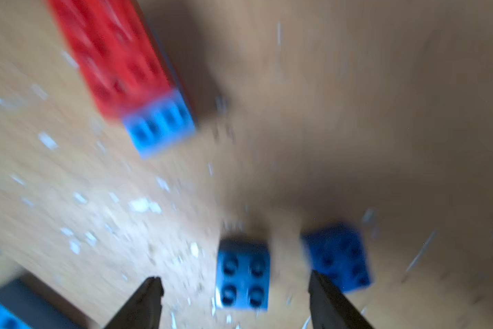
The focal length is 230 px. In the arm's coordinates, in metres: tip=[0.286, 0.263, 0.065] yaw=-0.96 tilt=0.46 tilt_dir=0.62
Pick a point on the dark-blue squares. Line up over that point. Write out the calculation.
Dark-blue squares: pixel (241, 275)
Going straight down, the gripper lands at: (229, 246)
Error right in the picture: about 0.007 m
Error up in the picture: about -0.014 m
Picture right, in the arm's axes = (cos(yaw), sin(yaw)) = (cos(-0.96), sin(-0.96)) = (0.574, -0.819)
Picture up, in the arm's axes = (-sin(yaw), cos(yaw)) = (0.819, 0.574)
Move = error right * picture right + error up * picture up = 0.007 * (0.574, -0.819) + (-0.014) * (0.819, 0.574) = (-0.007, -0.014) m
Target = tip + move = (0.286, 0.263) + (-0.007, -0.014) = (0.279, 0.249) m
Distance to move = sqrt((-0.007)^2 + (-0.014)^2) = 0.016 m
Lined up already (within 0.02 m)? 0.016 < 0.02, so yes
